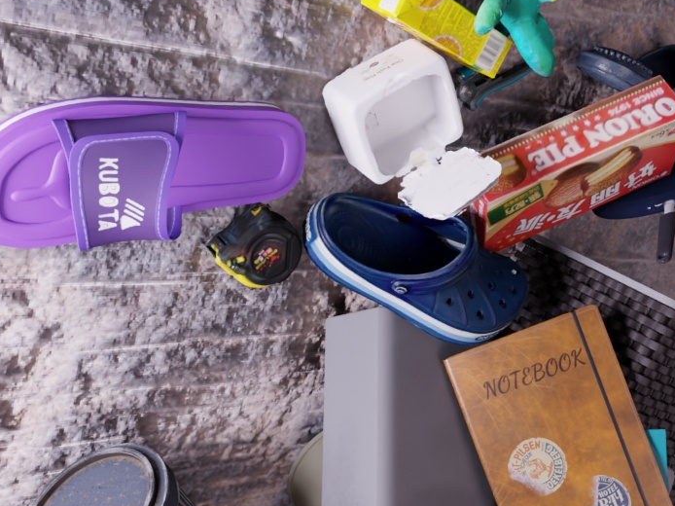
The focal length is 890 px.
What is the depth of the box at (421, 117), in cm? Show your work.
Endpoints: (370, 58), (453, 217)
Physical span ≈ 15.9 cm
Span in pixels = sqrt((453 - 370)^2 + (217 - 58)^2) = 179 px
Depth = focal length * physical span / span in pixels = 890 * 15.9 / 179 = 79.1 cm
